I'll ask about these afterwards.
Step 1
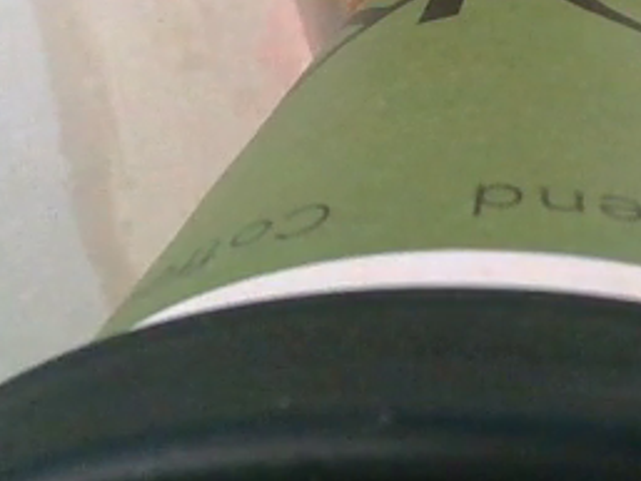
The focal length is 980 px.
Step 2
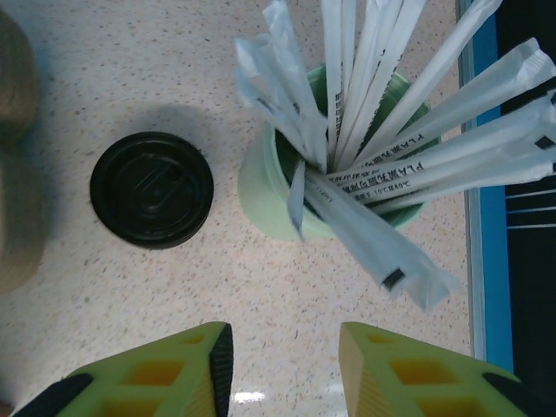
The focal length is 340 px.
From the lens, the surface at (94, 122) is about 30.5 centimetres away.
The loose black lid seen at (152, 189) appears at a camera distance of 27.3 centimetres.
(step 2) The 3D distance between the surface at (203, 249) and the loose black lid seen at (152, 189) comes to 7.7 centimetres.
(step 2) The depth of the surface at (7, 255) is 20.2 centimetres.
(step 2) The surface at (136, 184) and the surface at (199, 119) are 9.6 centimetres apart.
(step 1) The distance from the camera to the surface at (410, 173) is 6.9 centimetres.
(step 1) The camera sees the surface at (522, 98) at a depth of 7.8 centimetres.
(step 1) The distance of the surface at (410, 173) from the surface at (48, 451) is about 3.0 centimetres.
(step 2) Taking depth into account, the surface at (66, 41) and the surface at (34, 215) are 17.7 centimetres apart.
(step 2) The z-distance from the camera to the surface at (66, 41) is 30.6 centimetres.
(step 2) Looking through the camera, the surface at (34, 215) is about 23.0 centimetres away.
